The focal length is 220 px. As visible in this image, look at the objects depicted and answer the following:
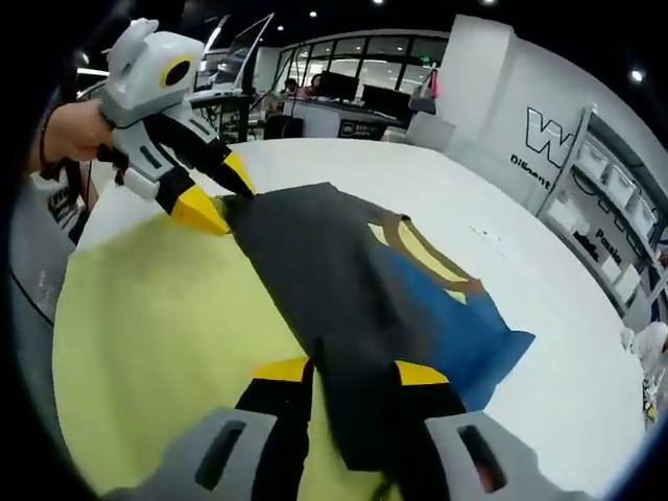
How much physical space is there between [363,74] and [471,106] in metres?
2.503

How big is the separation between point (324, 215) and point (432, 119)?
7.363ft

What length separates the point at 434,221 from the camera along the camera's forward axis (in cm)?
30.4

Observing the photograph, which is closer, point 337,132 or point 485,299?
point 485,299

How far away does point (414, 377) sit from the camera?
3.50 inches

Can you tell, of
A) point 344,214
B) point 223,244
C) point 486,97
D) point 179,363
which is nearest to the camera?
point 179,363

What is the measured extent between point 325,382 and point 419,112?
2.484 metres

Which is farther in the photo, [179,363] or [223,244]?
[223,244]

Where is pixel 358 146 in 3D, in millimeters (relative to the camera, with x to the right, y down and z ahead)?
(32, -315, 546)

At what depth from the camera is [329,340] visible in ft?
0.441

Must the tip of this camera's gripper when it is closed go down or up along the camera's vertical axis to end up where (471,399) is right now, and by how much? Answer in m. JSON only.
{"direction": "down", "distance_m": 0.034}

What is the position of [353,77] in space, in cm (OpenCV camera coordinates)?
(8.0, -236.3, 210.2)

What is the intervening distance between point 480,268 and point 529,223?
505mm

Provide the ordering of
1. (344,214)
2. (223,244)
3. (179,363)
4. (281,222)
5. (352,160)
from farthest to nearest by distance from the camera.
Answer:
(352,160)
(344,214)
(281,222)
(223,244)
(179,363)

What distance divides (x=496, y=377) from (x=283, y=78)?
6098mm

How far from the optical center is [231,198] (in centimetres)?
21.8

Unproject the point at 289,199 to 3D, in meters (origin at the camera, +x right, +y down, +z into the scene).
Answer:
(-0.067, -0.072, 0.245)

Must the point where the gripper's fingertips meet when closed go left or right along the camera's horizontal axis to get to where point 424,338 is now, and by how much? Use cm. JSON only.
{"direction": "right", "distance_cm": 4.4}

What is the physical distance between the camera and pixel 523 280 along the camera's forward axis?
25.6cm

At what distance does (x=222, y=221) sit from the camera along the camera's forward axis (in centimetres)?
14.5

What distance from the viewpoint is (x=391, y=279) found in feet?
0.596

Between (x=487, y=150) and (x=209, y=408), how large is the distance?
119.1 centimetres

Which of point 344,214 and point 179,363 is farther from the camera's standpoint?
point 344,214

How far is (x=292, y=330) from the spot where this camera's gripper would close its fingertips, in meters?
0.049

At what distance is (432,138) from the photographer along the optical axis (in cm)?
183.8

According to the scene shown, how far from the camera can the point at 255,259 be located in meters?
0.173

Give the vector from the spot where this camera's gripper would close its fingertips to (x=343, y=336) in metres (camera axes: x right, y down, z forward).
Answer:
(-0.013, -0.006, 0.011)
